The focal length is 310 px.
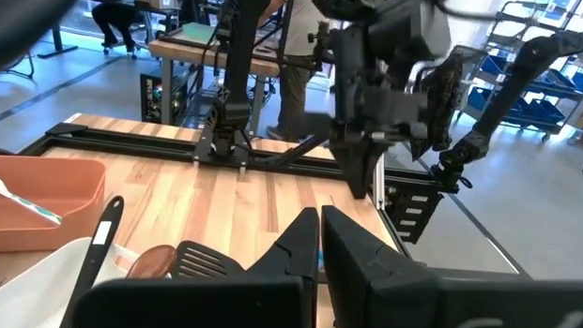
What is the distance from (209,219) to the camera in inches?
22.02

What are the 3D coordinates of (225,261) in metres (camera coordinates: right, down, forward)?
(-0.101, 0.151, 0.465)

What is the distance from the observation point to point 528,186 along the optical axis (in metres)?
3.140

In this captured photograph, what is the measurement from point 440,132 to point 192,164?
192.0 cm

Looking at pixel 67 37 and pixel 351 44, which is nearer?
pixel 351 44

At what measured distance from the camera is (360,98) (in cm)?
34.7

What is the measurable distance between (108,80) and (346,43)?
3811 mm

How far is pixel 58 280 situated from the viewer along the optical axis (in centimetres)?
34.9

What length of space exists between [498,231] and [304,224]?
9.012 feet

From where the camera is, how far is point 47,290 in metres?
0.341

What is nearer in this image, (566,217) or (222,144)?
(222,144)

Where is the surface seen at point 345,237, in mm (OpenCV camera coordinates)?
(14, 19, 78)

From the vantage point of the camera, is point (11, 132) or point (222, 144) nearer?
point (222, 144)

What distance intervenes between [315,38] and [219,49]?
628mm

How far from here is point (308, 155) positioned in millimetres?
854

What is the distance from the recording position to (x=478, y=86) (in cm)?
378.2

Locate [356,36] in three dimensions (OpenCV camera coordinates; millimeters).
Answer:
(76, -151, 358)

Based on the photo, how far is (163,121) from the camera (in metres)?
2.029

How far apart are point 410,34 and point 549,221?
10.308 feet

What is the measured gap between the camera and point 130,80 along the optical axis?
11.625 feet

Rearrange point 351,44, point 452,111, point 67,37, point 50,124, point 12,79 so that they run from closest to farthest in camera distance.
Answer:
point 351,44 → point 452,111 → point 50,124 → point 12,79 → point 67,37

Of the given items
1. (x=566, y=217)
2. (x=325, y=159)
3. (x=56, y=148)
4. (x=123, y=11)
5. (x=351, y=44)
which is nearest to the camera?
(x=351, y=44)

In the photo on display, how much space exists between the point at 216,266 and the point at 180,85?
2000 mm
